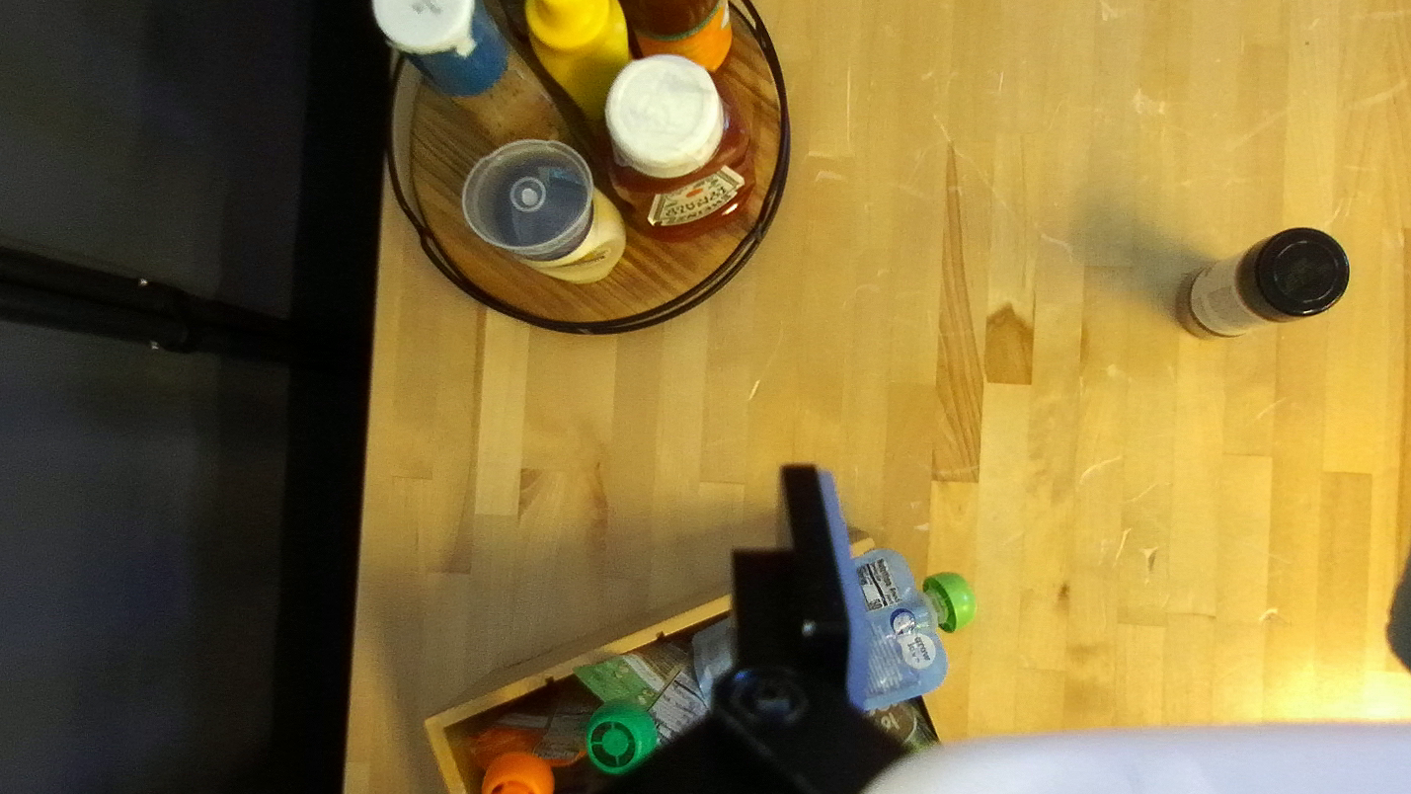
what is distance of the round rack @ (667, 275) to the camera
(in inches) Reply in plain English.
The camera sees the round rack @ (667, 275) at a depth of 24.6 in.
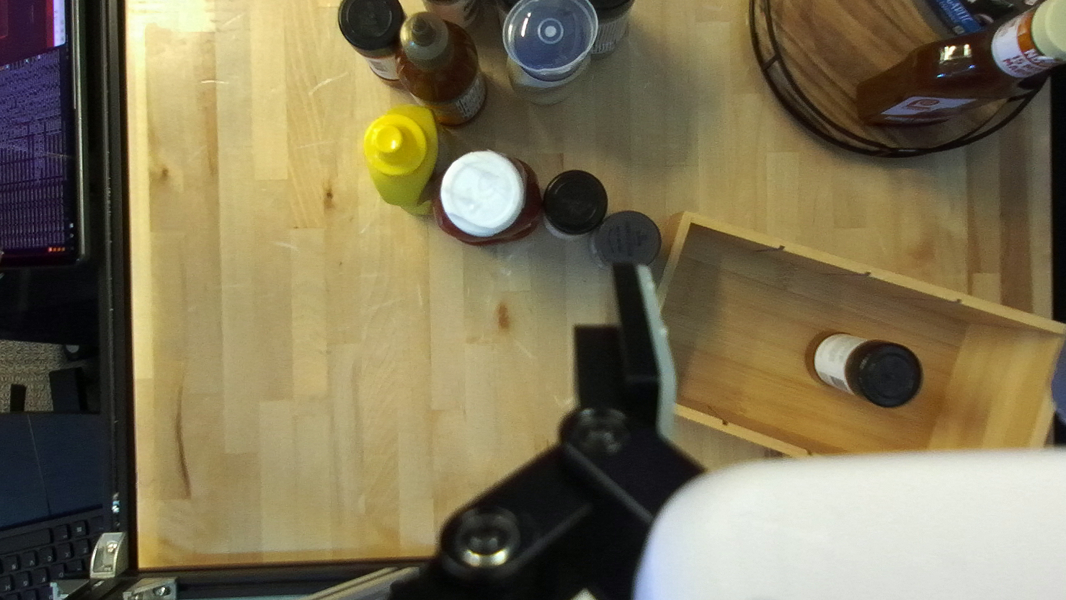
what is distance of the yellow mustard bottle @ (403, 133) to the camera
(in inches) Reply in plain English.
The camera sees the yellow mustard bottle @ (403, 133) at a depth of 18.9 in.
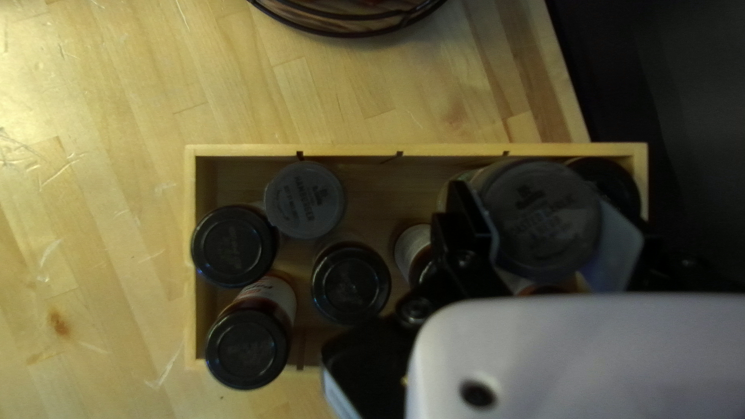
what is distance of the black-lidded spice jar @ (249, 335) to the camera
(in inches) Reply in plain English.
The camera sees the black-lidded spice jar @ (249, 335) at a depth of 8.4 in.
